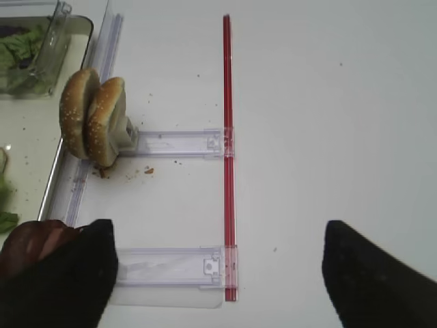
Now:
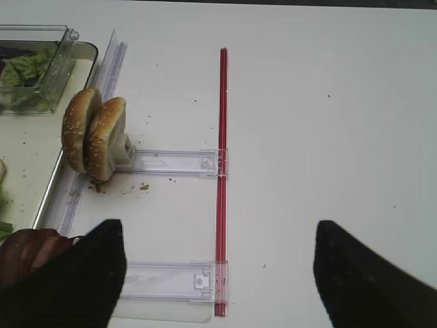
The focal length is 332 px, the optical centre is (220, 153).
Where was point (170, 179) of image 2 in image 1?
[175, 161]
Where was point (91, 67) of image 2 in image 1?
[87, 44]
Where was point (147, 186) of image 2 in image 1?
[151, 169]
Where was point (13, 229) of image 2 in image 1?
[19, 220]
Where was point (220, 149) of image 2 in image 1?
[226, 128]
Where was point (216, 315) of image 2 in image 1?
[226, 300]
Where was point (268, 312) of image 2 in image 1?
[280, 296]
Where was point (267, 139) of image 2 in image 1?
[275, 115]
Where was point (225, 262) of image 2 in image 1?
[235, 246]
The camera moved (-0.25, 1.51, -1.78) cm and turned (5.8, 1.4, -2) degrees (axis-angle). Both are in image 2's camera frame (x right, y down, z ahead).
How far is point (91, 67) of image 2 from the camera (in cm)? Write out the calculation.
Match in image 1: (87, 44)
Lens distortion: small
With the camera's turn undone = (87, 44) rotated by (-5.8, -1.4, 2) degrees = (85, 75)
Disparity in y = 75 - 67 = 8 px, too small to triangulate
Depth ~ 48.6 cm
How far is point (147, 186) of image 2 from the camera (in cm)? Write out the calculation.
Match in image 1: (151, 169)
Lens distortion: small
With the camera's turn undone = (151, 169) rotated by (-5.8, -1.4, 2) degrees = (141, 201)
Disparity in y = 201 - 186 = 15 px
Pixels from centre = 201 - 153 = 48 px
Depth = (focal length * move down - pixels from centre * move ahead) / disparity = (332 * 1.51 - 48 * (-1.78)) / 15 = (501.32 - (-85.44)) / 15 = 586.76 / 15 = 39.1 cm
